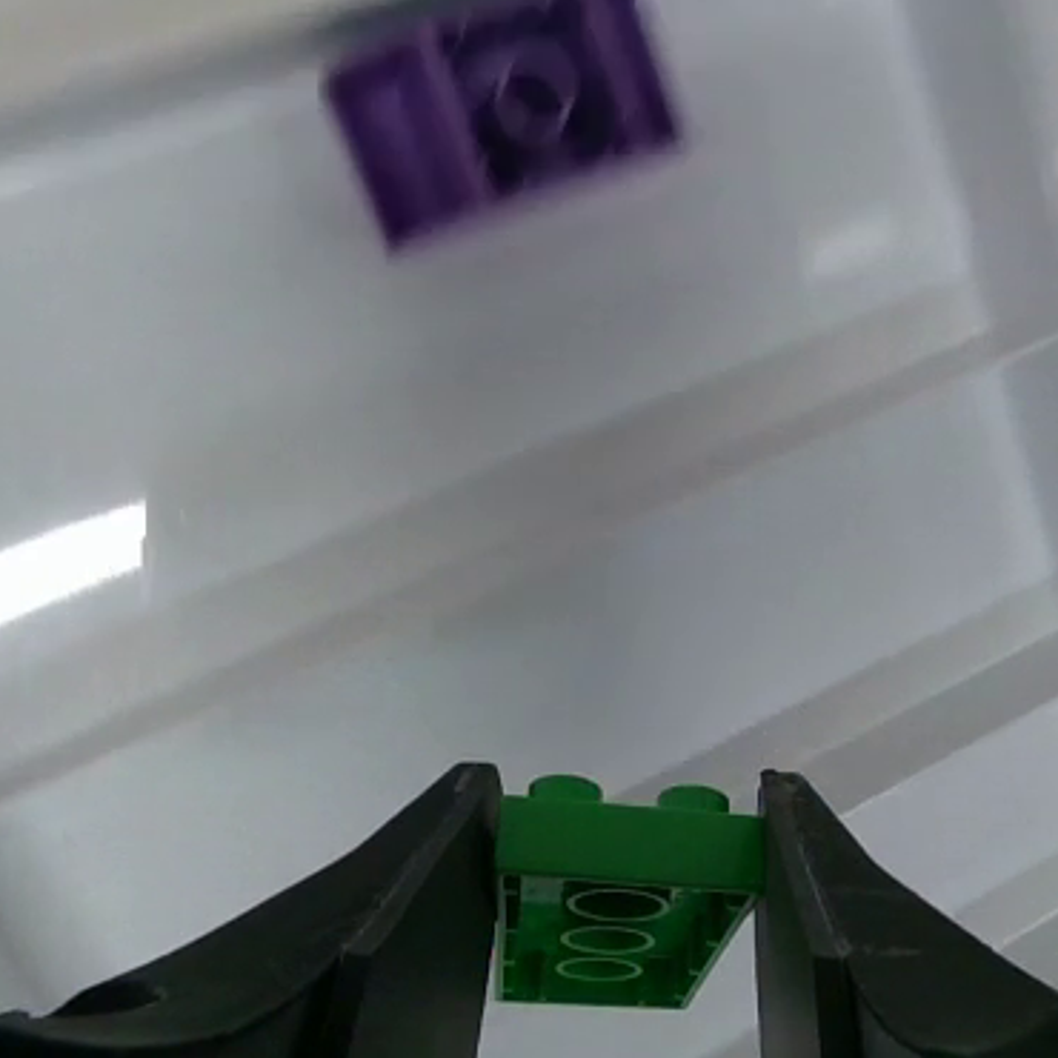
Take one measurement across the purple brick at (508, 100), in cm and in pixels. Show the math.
True size ~ 5.6 cm
Opposite edges: (355, 155), (651, 49)
Size in pixels = sqrt((651 - 355)**2 + (155 - 49)**2) = 314 px
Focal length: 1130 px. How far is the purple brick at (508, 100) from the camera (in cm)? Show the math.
Depth = focal length * true size / size in pixels = 1130 * 5.6 / 314 = 20.2 cm
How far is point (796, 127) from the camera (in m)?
0.25
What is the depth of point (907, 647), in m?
0.29
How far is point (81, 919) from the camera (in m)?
0.23
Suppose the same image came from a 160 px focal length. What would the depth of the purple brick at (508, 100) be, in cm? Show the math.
Depth = focal length * true size / size in pixels = 160 * 5.6 / 314 = 2.9 cm
